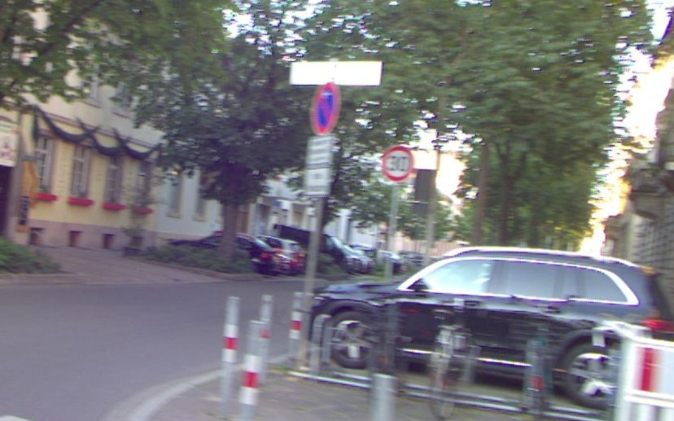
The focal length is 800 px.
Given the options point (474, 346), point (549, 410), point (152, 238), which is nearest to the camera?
point (549, 410)

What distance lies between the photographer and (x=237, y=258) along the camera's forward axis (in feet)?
92.3

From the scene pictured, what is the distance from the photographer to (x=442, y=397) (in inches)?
321

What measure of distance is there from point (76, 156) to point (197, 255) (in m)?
5.85

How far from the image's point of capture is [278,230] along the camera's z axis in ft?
137

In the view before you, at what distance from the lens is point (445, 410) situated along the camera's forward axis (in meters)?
7.90

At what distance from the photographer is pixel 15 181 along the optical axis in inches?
992

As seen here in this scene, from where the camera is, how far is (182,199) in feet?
121

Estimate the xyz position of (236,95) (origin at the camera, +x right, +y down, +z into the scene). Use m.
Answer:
(-3.42, -3.69, 26.88)

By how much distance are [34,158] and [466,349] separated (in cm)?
2166

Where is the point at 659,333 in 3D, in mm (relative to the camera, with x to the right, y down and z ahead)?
(3418, 1302, 9527)

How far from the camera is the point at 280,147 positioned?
89.9ft

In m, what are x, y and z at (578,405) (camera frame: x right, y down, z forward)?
(2.66, 2.14, 9.72)

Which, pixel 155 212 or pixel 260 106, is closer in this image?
pixel 260 106

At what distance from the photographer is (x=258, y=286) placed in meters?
26.0

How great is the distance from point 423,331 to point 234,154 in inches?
657

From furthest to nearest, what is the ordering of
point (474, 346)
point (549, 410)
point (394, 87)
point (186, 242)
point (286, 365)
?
1. point (186, 242)
2. point (394, 87)
3. point (286, 365)
4. point (474, 346)
5. point (549, 410)

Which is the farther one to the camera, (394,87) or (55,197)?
(55,197)

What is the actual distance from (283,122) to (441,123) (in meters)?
13.7

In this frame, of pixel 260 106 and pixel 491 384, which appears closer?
pixel 491 384

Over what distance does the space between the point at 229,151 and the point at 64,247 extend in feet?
23.1

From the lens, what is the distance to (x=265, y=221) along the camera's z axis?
48814mm

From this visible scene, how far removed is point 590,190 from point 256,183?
29871 mm
